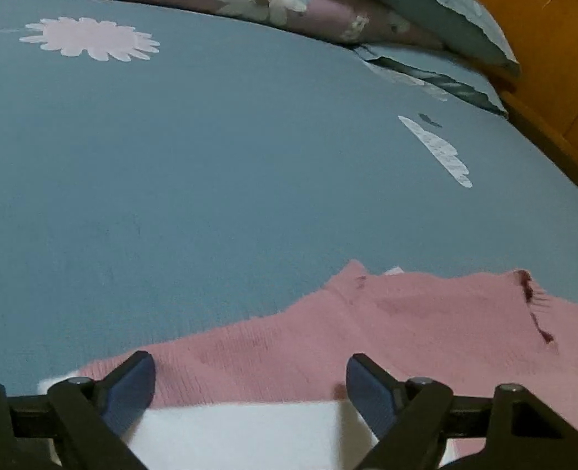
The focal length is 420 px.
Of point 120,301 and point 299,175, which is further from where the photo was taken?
point 299,175

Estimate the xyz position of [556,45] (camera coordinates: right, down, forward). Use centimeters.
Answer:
(65.9, -46.7, 77.8)

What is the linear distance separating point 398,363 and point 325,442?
61 millimetres

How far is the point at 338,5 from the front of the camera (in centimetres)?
68.1

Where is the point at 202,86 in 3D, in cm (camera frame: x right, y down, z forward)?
(-7.3, -13.1, 34.4)

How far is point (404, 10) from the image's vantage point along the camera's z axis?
28.27 inches

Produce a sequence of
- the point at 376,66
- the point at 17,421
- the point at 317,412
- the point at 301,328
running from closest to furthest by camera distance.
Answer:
the point at 17,421
the point at 317,412
the point at 301,328
the point at 376,66

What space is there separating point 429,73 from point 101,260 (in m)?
0.77

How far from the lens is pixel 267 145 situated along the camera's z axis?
11.92 inches

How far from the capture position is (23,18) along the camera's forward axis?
35.8 cm

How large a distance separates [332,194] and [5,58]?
29.9 centimetres

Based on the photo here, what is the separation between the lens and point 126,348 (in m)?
0.14

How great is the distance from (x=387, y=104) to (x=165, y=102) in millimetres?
319

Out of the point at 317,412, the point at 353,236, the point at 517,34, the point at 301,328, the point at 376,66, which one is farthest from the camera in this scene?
the point at 517,34

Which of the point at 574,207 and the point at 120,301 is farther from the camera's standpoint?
the point at 574,207

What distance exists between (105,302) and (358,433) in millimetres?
114

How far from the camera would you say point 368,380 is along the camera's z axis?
12.3 cm

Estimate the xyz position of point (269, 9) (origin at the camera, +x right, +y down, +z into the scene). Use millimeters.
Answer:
(-25, -380, 625)

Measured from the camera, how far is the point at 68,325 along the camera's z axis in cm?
14.2

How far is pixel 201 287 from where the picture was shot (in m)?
0.18

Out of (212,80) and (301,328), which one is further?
(212,80)

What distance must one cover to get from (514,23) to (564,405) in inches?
41.10

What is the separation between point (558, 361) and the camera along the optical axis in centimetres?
23.9
